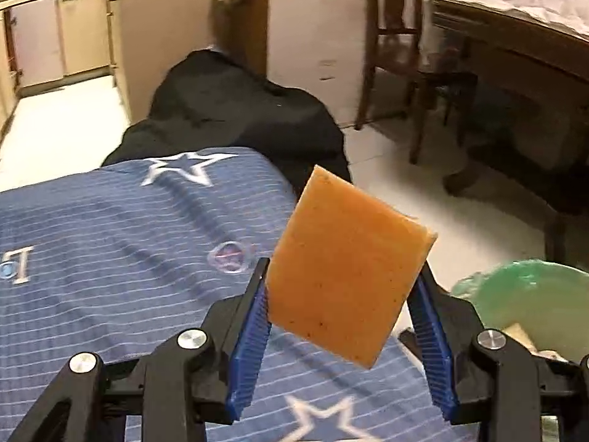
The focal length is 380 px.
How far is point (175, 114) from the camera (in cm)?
126.2
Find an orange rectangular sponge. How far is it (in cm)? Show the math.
Pixel: (348, 260)
Edges: (281, 237), (406, 299)
Size in pixels = sqrt((406 - 281)^2 + (299 - 237)^2) = 140 px
Real size: about 3.7 cm
Depth = focal length * real size / size in pixels = 380 * 3.7 / 140 = 10.0 cm
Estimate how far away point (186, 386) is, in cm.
6.1
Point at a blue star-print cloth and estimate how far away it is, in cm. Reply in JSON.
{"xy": [108, 260], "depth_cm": 32.5}
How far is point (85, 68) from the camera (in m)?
2.446
